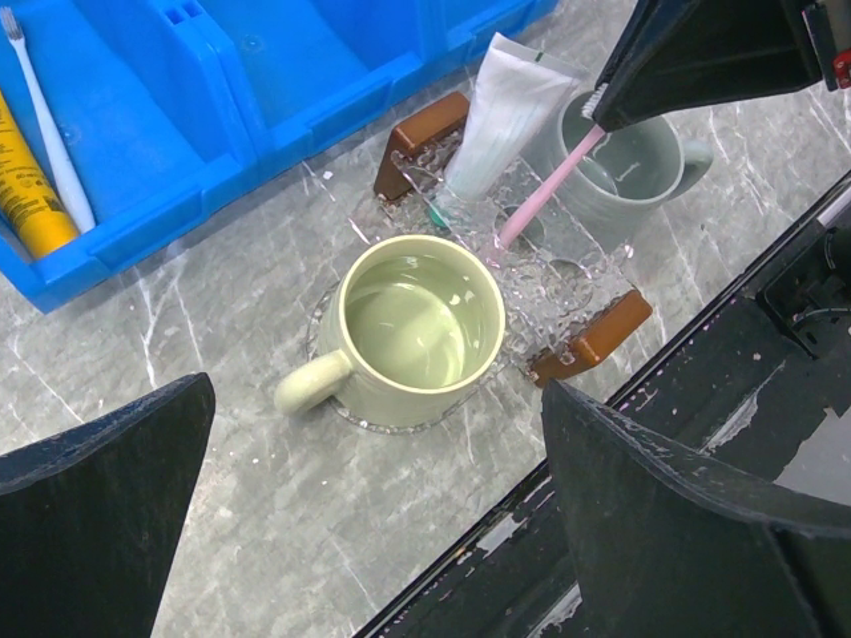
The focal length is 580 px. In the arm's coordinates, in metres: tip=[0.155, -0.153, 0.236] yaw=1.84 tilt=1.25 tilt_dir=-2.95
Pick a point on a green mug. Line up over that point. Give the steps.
Green mug: pixel (414, 319)
Spot straight below the gripper: (309, 471)
Gap right in the image ≈ 0.063 m
Gap up in the image ≈ 0.102 m
Image right, in the arm's axes = (cos(yaw), sin(yaw)) = (cos(1.84), sin(1.84)) = (-0.266, 0.964)
Image up, in the arm's axes = (-sin(yaw), cos(yaw)) = (-0.964, -0.266)
Move = gap right * image right + gap up * image up = 0.063 * (-0.266, 0.964) + 0.102 * (-0.964, -0.266) = (-0.115, 0.034) m
New position = tip + move = (0.155, -0.153) + (-0.115, 0.034) = (0.040, -0.119) m
Length of the move = sqrt((-0.115)^2 + 0.034^2) = 0.120 m
Lined up already (within 0.02 m)? 0.120 >= 0.02, so no
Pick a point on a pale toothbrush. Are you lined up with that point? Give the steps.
Pale toothbrush: pixel (69, 186)
Spot straight below the gripper: (309, 471)
Gap right in the image ≈ -0.166 m
Gap up in the image ≈ 0.171 m
Image right, in the arm's axes = (cos(yaw), sin(yaw)) = (cos(1.84), sin(1.84)) = (-0.266, 0.964)
Image up, in the arm's axes = (-sin(yaw), cos(yaw)) = (-0.964, -0.266)
Move = gap right * image right + gap up * image up = -0.166 * (-0.266, 0.964) + 0.171 * (-0.964, -0.266) = (-0.121, -0.206) m
New position = tip + move = (0.155, -0.153) + (-0.121, -0.206) = (0.034, -0.359) m
Length of the move = sqrt((-0.121)^2 + (-0.206)^2) = 0.239 m
Lined up (within 0.02 m)? 0.239 >= 0.02, so no
